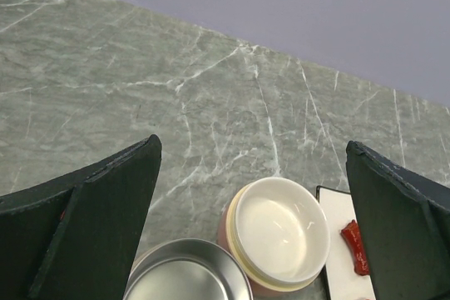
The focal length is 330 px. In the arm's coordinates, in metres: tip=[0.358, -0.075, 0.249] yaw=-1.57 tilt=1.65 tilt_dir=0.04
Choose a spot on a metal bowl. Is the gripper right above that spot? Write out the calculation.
Metal bowl: at (184, 272)
Going straight down, the gripper lands at: (157, 281)
Offset right in the image ≈ 0.023 m
Offset up in the image ≈ 0.012 m
Image right, in the arm's axes = (cos(yaw), sin(yaw)) = (cos(-1.57), sin(-1.57)) = (0.001, -1.000)
Image up, in the arm's axes = (-sin(yaw), cos(yaw)) = (1.000, 0.001)
Move = offset right × image right + offset up × image up = 0.023 × (0.001, -1.000) + 0.012 × (1.000, 0.001) = (0.012, -0.023) m
Goal = tip + move = (0.358, -0.075) + (0.012, -0.023) = (0.370, -0.098) m
Distance to move = √(0.012² + (-0.023)²) = 0.026 m
Lined up (within 0.02 m)? 0.026 ≥ 0.02, so no
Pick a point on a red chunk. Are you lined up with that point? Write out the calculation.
Red chunk: at (350, 232)
Going straight down, the gripper lands at: (157, 281)
Offset right in the image ≈ 0.212 m
Offset up in the image ≈ 0.080 m
Image right, in the arm's axes = (cos(yaw), sin(yaw)) = (cos(-1.57), sin(-1.57)) = (0.001, -1.000)
Image up, in the arm's axes = (-sin(yaw), cos(yaw)) = (1.000, 0.001)
Move = offset right × image right + offset up × image up = 0.212 × (0.001, -1.000) + 0.080 × (1.000, 0.001) = (0.080, -0.212) m
Goal = tip + move = (0.358, -0.075) + (0.080, -0.212) = (0.438, -0.287) m
Distance to move = √(0.080² + (-0.212)²) = 0.227 m
Lined up (within 0.02 m)? 0.227 ≥ 0.02, so no
